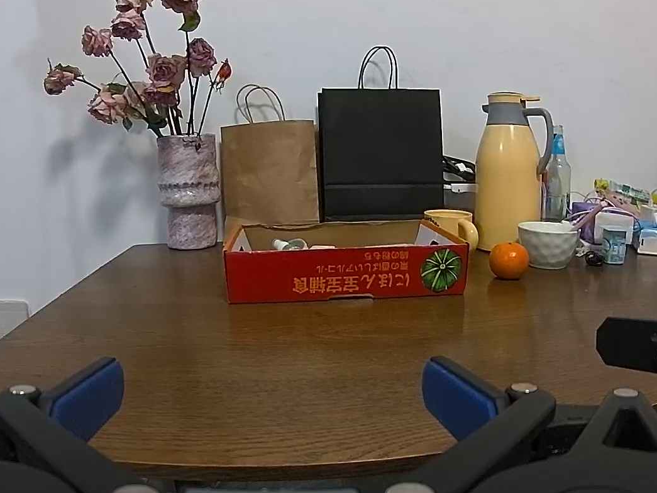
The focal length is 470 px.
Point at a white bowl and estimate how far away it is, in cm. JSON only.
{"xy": [551, 244], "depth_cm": 68.5}
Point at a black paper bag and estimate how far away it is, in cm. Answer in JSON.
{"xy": [380, 139], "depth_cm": 93.1}
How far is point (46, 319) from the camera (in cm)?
57.0
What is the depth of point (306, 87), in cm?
102.2
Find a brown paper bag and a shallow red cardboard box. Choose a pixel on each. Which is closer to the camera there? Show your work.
Brown paper bag: at (268, 159), depth ≈ 99.6 cm
Shallow red cardboard box: at (380, 258), depth ≈ 60.1 cm
Comparison: 60.1 < 99.6
Closer to the camera: shallow red cardboard box
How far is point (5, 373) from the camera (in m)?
0.41
